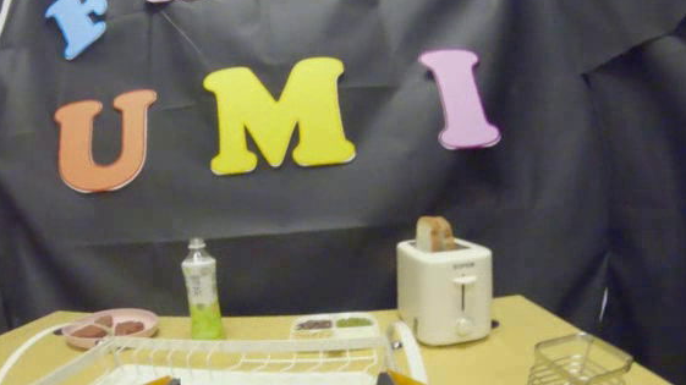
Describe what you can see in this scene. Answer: A pale table holds several kitchen items, including a white appliance with bread in it, a bottle of green liquid, divided dishes of food and wire racks. Behind it hangs a dark cloth decorated with large colourful letters.
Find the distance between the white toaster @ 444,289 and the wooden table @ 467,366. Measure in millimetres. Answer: Best guess: 135 millimeters.
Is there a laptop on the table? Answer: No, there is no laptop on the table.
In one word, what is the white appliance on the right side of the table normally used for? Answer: Toasting
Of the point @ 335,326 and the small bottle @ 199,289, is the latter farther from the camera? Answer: No.
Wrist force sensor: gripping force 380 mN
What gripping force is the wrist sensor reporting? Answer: 380 mN
